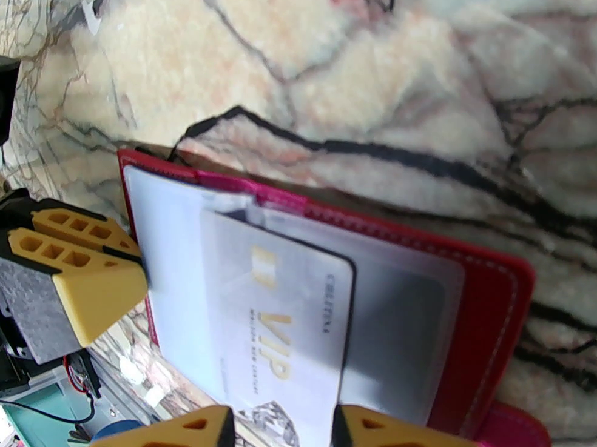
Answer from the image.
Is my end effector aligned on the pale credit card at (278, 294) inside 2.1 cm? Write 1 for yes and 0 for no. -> 1
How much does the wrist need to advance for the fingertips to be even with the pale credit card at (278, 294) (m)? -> 0.028
